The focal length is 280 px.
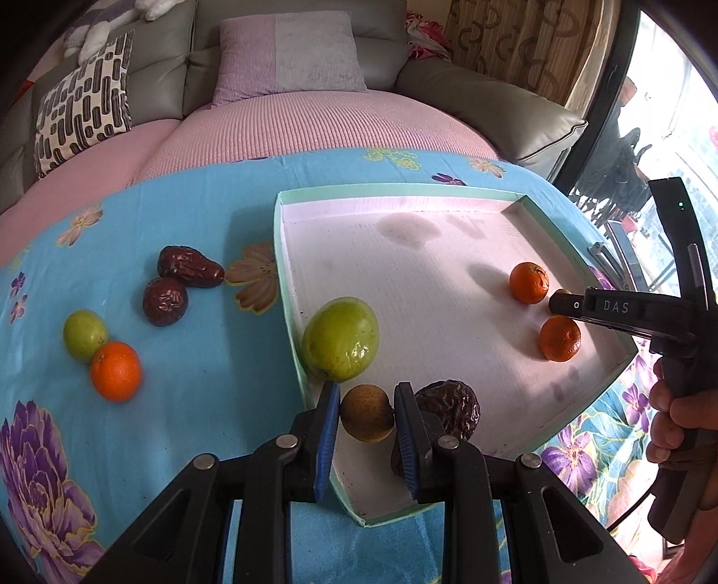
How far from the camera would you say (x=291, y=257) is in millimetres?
201

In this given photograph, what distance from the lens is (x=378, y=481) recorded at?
12.5cm

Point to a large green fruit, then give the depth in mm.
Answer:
(340, 339), 129 mm

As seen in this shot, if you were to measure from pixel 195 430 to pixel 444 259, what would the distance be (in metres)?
0.220

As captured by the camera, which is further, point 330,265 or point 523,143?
point 523,143

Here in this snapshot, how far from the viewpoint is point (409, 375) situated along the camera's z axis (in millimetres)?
161

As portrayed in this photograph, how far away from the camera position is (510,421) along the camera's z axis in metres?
0.152

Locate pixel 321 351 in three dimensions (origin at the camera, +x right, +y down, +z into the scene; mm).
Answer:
(-20, 16, 127)

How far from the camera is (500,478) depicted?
0.063 metres

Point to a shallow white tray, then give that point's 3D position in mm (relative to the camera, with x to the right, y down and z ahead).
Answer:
(400,190), at (33, -117, 234)

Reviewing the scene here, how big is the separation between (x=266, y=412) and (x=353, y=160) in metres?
0.303

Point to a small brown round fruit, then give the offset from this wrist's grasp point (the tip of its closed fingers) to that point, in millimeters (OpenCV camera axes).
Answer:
[367, 416], offset (2, 7, -20)

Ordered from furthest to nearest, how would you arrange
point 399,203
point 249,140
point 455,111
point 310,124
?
point 455,111 → point 310,124 → point 249,140 → point 399,203

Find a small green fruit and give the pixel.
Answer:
(84,335)

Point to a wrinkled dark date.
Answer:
(451, 411)

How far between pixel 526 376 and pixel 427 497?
0.481 feet

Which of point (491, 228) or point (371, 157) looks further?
point (371, 157)

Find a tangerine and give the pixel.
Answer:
[116,371]

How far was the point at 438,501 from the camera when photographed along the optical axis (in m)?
0.064

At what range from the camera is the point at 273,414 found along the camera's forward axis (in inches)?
5.47

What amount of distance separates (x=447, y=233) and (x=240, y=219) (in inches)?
7.55

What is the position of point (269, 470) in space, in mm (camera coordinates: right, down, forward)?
(-25, 41, 63)

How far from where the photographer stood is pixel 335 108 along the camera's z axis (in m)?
0.428
